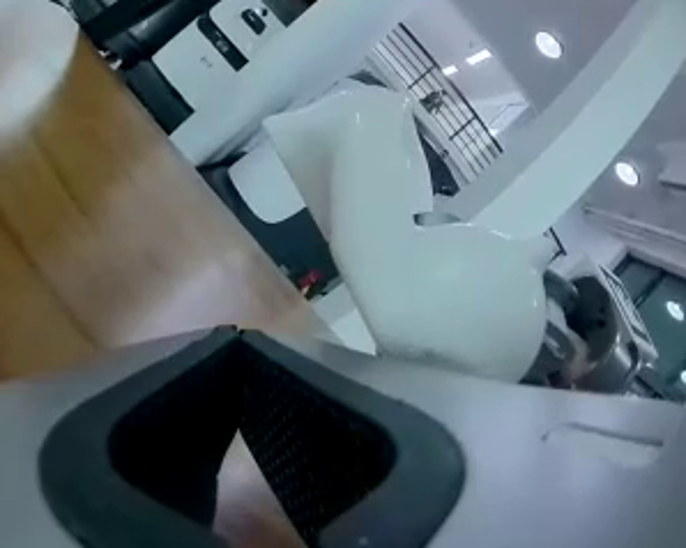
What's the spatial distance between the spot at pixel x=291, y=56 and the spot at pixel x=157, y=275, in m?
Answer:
~1.059 m.
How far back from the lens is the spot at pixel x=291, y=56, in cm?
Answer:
~104.5 cm.
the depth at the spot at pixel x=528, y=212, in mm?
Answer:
~1084 mm.
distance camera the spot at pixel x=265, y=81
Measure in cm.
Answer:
~107.9 cm.
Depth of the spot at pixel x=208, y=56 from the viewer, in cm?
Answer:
~150.8 cm.
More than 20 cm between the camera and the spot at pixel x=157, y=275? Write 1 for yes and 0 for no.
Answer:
1
